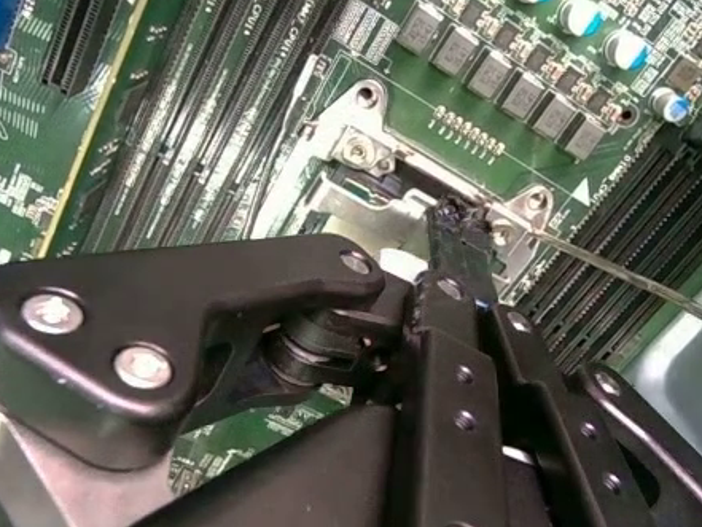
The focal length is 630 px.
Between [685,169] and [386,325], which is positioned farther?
[685,169]

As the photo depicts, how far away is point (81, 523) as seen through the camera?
0.06 metres

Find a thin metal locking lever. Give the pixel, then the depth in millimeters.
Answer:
(655, 287), 179 millimeters

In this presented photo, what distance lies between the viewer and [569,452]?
0.279 ft

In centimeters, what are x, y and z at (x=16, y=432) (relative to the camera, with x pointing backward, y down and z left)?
(-6.8, 1.8, 3.5)

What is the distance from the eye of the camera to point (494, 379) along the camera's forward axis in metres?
0.10

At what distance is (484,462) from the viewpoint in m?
0.08

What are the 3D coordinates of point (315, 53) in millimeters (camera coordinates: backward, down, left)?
(-160, -52, 8)

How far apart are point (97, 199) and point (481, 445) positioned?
133 millimetres

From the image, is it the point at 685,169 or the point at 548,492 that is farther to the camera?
the point at 685,169

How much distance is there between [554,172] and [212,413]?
4.60 inches

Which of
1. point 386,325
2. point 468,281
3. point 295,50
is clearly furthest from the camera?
point 295,50

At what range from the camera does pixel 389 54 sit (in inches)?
6.27

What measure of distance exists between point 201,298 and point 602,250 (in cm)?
13.5

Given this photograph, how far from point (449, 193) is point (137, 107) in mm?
82

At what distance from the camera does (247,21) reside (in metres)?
0.16

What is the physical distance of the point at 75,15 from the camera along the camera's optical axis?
150 mm

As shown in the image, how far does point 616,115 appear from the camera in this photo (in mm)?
163
